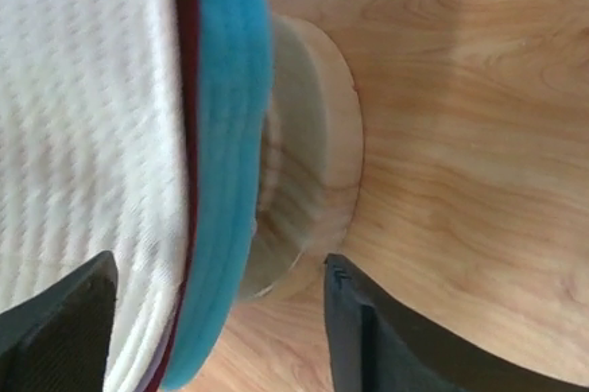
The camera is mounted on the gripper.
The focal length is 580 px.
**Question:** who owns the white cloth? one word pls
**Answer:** Unknown

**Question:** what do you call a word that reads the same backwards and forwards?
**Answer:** A palindrome

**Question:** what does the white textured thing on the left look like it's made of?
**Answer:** It looks like woven or knitted fabric.

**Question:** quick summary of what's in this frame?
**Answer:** A close-up from above of a white textured cloth and a blue-edged item partly covering a pale round object on a wood-grain surface, with dark gripper fingers at the bottom.

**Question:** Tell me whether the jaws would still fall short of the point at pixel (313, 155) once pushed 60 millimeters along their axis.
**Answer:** yes

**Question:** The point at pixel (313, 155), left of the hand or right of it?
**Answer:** right

